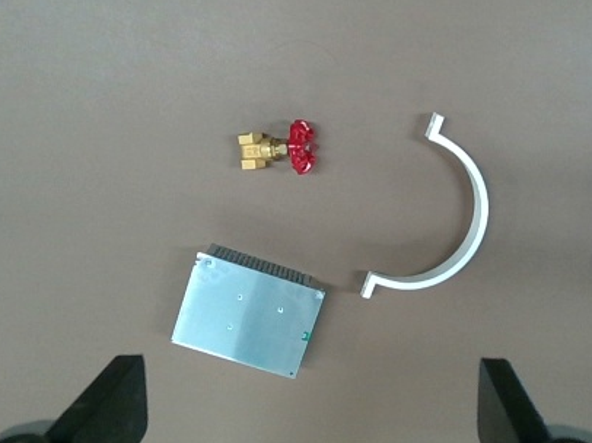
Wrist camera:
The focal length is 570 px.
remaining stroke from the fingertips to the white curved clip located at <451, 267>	40.1 cm
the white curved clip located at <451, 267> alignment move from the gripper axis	11.4 cm to the right, 6.6 cm down
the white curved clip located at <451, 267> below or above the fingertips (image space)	above
